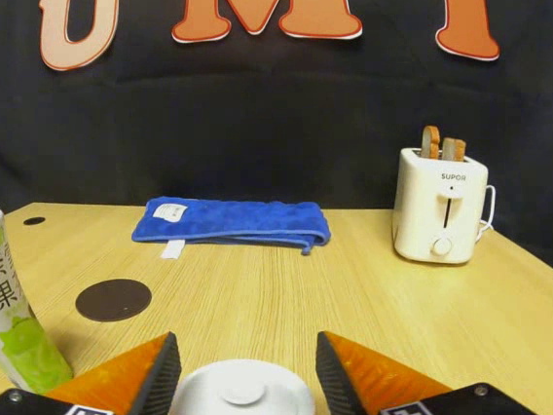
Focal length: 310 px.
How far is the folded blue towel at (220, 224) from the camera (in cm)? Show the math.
Real span ≈ 36.8 cm
Opposite edges: (139, 221), (329, 229)
Span in the image = sqrt((329 - 139)^2 + (229 - 221)^2) = 190 px
Distance from the camera = focal length * real span / span in the image = 310 * 36.8 / 190 = 60.0 cm
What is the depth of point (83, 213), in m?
0.73
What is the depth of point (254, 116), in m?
0.62
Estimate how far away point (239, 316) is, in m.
0.33
